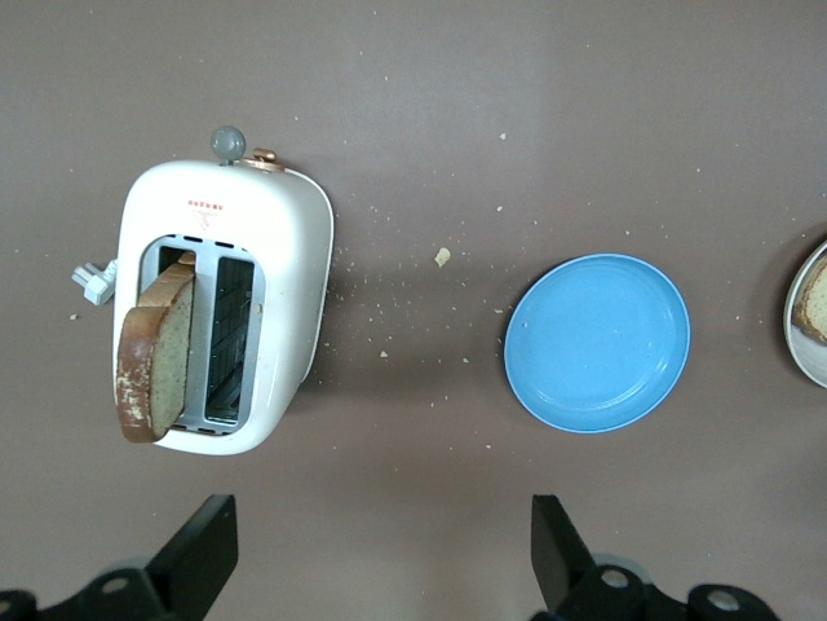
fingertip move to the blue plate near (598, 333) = 20.6 centimetres right, then 1.1 centimetres up, then 38.1 centimetres forward
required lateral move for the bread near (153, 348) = left
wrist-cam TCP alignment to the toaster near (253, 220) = 10.3 centimetres left, then 11.2 centimetres up
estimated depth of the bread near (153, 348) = 29.6 centimetres
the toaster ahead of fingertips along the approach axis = 19.0 centimetres
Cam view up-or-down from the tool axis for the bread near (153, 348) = up
